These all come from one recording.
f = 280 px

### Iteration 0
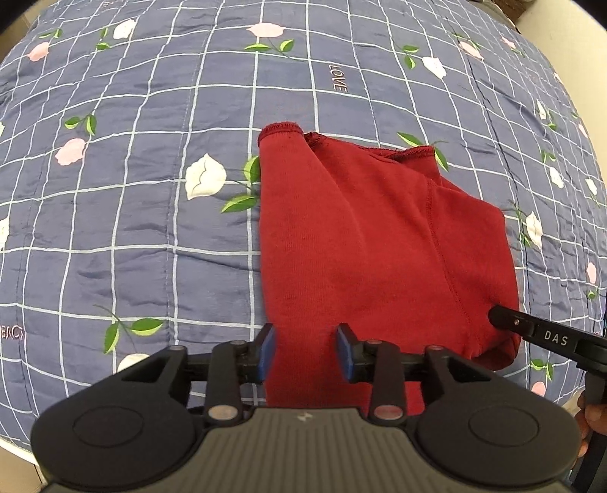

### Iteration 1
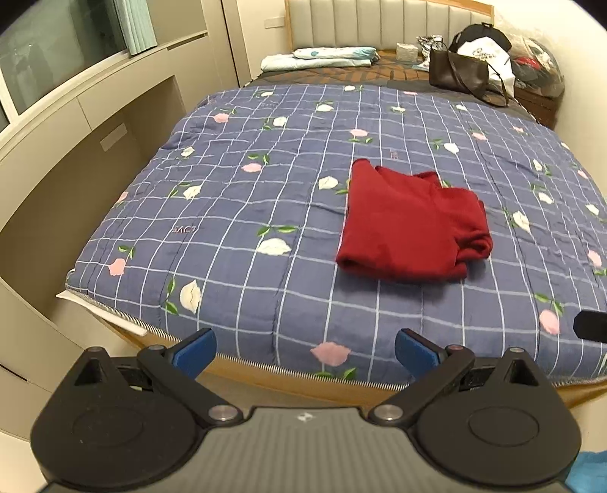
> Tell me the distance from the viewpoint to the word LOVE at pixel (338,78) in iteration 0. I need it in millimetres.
301 mm.
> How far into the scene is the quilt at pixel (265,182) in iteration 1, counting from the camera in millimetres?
Looks like 611 mm.
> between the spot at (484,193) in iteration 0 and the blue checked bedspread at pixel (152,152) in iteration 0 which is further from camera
The spot at (484,193) in iteration 0 is more distant.
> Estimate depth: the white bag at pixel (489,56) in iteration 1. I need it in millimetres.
Around 976 mm.
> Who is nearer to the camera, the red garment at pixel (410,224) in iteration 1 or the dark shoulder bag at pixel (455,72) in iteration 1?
The closer one is the red garment.
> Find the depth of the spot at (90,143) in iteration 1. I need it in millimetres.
Somewhere near 1265 mm.
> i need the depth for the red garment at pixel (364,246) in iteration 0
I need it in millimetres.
It's 209 mm away.
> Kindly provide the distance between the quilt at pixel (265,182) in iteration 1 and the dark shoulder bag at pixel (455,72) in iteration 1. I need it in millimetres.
The distance is about 1124 mm.
